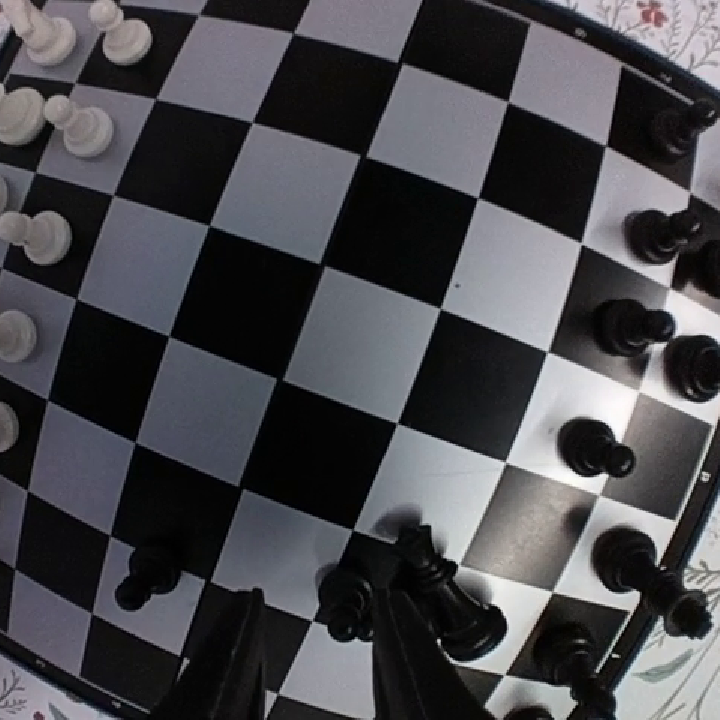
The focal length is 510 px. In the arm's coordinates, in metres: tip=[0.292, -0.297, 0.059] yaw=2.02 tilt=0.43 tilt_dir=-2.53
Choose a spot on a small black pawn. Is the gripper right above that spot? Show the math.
Small black pawn: pixel (590, 450)
Where the gripper would land: (331, 541)
Gap right in the picture ~ 0.068 m
Gap up in the picture ~ 0.025 m
Picture right, in the arm's axes = (cos(yaw), sin(yaw)) = (cos(2.02), sin(2.02)) = (-0.434, 0.901)
Picture up, in the arm's axes = (-sin(yaw), cos(yaw)) = (-0.901, -0.434)
Move = gap right * picture right + gap up * picture up = 0.068 * (-0.434, 0.901) + 0.025 * (-0.901, -0.434) = (-0.052, 0.050) m
Target = tip + move = (0.292, -0.297) + (-0.052, 0.050) = (0.240, -0.247) m
Length of the move = sqrt((-0.052)**2 + 0.050**2) = 0.072 m
Lined up (within 0.02 m)? 0.072 >= 0.02, so no
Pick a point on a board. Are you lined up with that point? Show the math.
Board: pixel (347, 218)
Where the gripper would land: (331, 541)
Gap right in the picture ~ 0.005 m
Gap up in the picture ~ 0.085 m
Picture right, in the arm's axes = (cos(yaw), sin(yaw)) = (cos(2.02), sin(2.02)) = (-0.434, 0.901)
Picture up, in the arm's axes = (-sin(yaw), cos(yaw)) = (-0.901, -0.434)
Move = gap right * picture right + gap up * picture up = 0.005 * (-0.434, 0.901) + 0.085 * (-0.901, -0.434) = (-0.079, -0.032) m
Target = tip + move = (0.292, -0.297) + (-0.079, -0.032) = (0.213, -0.329) m
Length of the move = sqrt((-0.079)**2 + (-0.032)**2) = 0.085 m
Lined up (within 0.02 m)? 0.085 >= 0.02, so no
